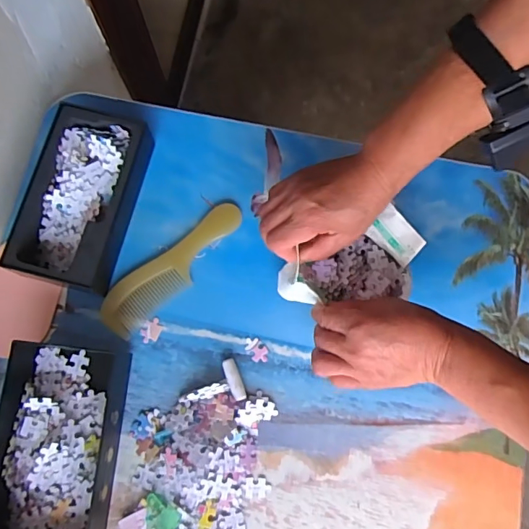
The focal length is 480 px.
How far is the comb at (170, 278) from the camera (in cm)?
51.5
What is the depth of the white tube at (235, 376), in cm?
48.0
